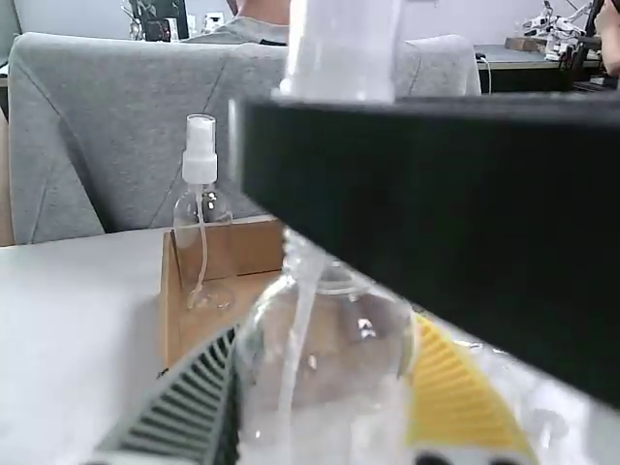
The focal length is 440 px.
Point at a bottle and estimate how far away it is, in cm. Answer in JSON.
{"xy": [201, 207], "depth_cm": 30.1}
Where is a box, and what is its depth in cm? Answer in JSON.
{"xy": [255, 237], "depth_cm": 36.3}
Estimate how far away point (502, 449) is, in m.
0.077
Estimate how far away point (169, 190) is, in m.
0.447
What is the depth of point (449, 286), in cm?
5.1
